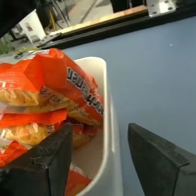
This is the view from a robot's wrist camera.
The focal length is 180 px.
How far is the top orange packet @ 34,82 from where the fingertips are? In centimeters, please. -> 4.9
